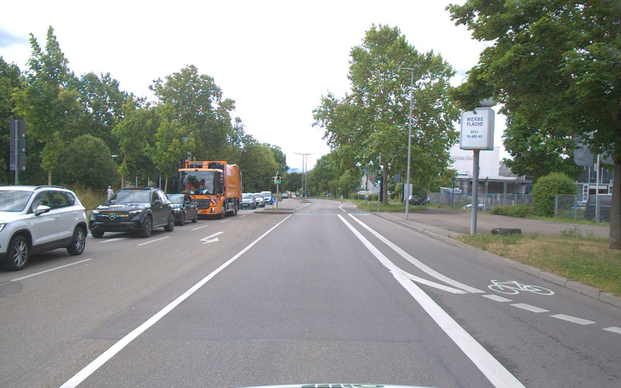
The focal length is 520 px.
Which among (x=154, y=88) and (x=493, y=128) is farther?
(x=154, y=88)

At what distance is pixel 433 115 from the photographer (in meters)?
49.5

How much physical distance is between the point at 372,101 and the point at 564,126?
4244 centimetres

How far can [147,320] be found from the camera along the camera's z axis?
6027 mm

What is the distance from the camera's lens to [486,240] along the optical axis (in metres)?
15.0

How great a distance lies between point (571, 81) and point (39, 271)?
38.0 feet

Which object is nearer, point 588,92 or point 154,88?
point 588,92

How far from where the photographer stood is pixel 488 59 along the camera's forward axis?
39.8 feet

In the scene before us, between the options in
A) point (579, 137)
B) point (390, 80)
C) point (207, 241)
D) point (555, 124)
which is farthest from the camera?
point (390, 80)

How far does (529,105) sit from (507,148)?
105ft

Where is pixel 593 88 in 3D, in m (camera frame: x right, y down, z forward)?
(5.30, -1.87, 9.97)

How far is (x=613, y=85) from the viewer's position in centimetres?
1164

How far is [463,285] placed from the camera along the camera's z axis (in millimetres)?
8630

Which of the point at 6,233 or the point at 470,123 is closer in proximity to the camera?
the point at 6,233

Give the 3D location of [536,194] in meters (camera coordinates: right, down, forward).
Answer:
(15.48, 0.25, 36.64)

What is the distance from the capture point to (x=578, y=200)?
31555 millimetres

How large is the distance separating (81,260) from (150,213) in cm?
661

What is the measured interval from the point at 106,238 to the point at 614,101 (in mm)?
15163

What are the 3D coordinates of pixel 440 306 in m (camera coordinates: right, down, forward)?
(1.70, 1.49, 7.11)

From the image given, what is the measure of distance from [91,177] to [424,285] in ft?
121

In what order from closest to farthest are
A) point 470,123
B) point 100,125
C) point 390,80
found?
point 470,123 < point 390,80 < point 100,125

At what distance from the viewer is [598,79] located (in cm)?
986

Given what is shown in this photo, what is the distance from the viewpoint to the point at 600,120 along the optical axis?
12.4 metres
